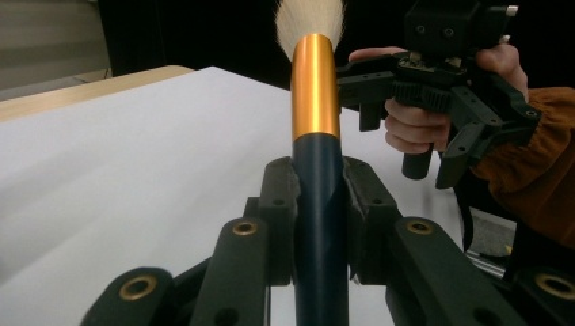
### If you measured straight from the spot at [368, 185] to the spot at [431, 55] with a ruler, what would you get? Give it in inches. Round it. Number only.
7

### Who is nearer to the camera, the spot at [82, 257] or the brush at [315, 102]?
brush at [315, 102]

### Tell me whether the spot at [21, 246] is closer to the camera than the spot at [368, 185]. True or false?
False

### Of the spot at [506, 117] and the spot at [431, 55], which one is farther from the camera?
spot at [431, 55]

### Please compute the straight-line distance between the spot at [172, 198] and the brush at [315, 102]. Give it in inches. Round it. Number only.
9

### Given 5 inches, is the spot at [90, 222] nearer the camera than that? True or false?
False

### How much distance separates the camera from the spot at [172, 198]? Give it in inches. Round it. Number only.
11

